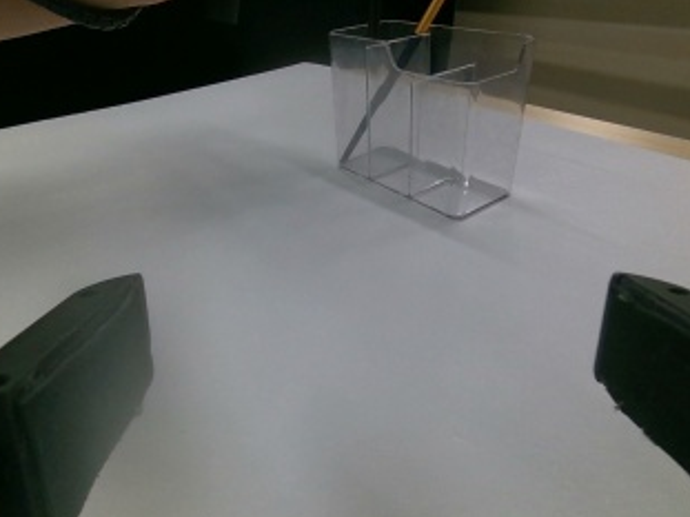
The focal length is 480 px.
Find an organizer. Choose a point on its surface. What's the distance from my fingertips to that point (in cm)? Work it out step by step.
Where the fingertips would meet: pixel (367, 298), depth ≈ 11.2 cm
Organizer: pixel (429, 89), depth ≈ 28.0 cm
Ahead = object depth - fingertip depth = 28.0 - 11.2 = 16.8 cm
Right of the fingertips ≈ 4.9 cm
Down from the fingertips ≈ -10.9 cm
Total distance = √(ahead² + right² + down²) = √(16.8² + 4.9² + (-10.9)²) = 20.6 cm
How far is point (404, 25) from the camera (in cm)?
34.9
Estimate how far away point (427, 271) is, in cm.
26.4
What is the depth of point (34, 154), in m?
0.461
